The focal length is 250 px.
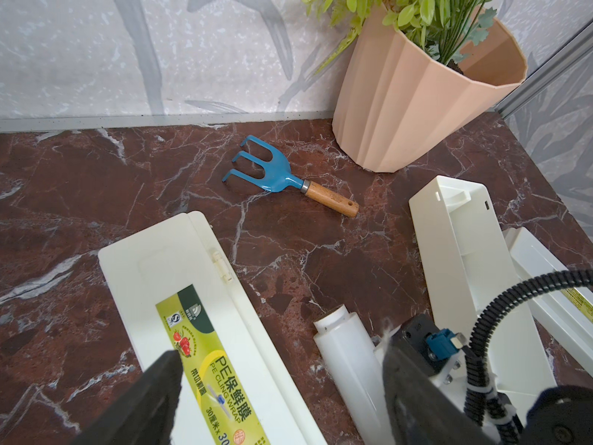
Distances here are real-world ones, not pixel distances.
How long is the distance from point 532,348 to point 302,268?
0.931 ft

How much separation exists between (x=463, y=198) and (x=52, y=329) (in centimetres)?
54.3

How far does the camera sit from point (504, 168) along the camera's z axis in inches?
21.69

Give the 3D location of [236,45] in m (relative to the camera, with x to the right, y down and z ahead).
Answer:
(-0.083, -0.226, 0.335)

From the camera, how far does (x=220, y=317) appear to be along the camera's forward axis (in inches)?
7.64

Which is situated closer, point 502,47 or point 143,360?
point 143,360

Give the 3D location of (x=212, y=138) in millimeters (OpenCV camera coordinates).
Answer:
(-127, -119, 367)

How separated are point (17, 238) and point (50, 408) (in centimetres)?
16.3

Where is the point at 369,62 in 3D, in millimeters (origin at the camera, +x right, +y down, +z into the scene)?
(87, -183, 310)

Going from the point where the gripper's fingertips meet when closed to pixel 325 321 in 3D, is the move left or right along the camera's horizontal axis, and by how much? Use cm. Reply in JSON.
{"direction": "right", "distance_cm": 3.6}

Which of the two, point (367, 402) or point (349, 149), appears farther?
point (349, 149)

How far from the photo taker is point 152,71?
32.4 cm

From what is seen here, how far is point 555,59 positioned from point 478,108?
0.483 metres

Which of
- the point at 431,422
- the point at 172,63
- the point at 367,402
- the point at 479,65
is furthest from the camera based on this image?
the point at 479,65

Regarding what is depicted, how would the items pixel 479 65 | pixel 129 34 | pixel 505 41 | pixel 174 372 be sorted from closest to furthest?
pixel 174 372, pixel 129 34, pixel 505 41, pixel 479 65

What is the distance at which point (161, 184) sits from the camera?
0.314 m

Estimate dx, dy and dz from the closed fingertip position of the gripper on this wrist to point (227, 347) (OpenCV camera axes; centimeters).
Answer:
(-4.7, 3.9, 9.2)

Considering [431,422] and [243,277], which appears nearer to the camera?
[431,422]

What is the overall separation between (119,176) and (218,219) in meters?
0.134

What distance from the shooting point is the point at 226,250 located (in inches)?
12.07

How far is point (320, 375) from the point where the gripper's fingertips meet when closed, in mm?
221

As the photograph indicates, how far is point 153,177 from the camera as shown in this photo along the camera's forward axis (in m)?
0.316

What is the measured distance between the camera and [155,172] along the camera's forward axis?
1.048 ft

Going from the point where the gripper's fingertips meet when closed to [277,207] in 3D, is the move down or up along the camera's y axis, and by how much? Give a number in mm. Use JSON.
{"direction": "up", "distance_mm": 69}

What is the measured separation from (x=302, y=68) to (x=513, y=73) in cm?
27.4

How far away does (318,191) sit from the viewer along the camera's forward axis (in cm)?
35.7

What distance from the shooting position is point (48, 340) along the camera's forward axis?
222 millimetres
